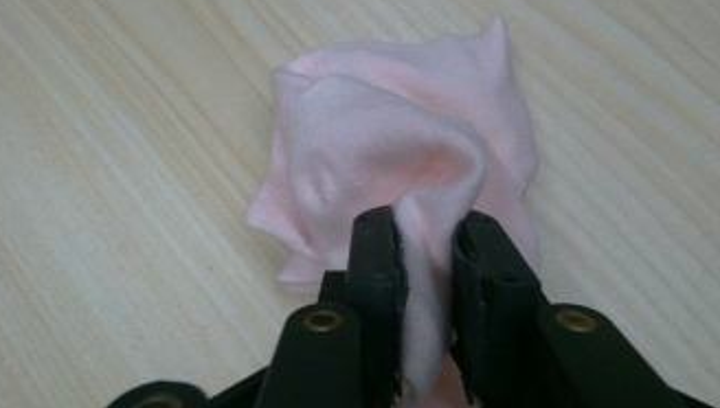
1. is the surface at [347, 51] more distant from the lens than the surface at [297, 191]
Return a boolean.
true
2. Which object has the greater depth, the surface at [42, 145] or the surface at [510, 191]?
the surface at [42, 145]
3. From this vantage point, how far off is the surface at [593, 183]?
0.153 m
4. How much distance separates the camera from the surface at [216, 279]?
0.154 m
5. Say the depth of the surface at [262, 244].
0.156 m
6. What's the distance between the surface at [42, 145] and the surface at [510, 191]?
0.157 m
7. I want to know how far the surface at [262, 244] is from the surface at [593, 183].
0.110 m
